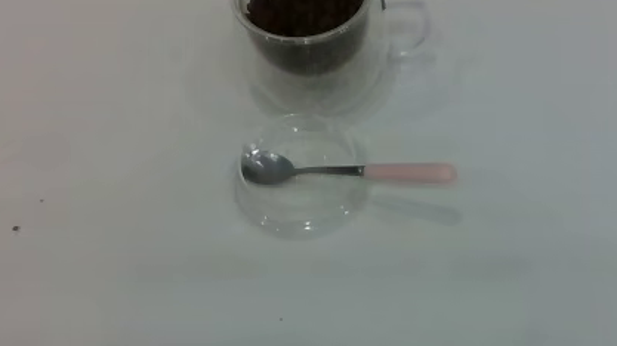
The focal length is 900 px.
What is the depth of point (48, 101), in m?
0.624
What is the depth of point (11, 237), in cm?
57.0
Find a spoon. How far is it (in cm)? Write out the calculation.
Location: (261, 167)
Edge pixels: (240, 167), (454, 167)
Span in the image = 454 - 240 = 214 px
Physical span ~ 13.7 cm
Depth = focal length * physical span / span in the image = 900 * 13.7 / 214 = 57.6 cm
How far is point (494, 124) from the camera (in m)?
0.594
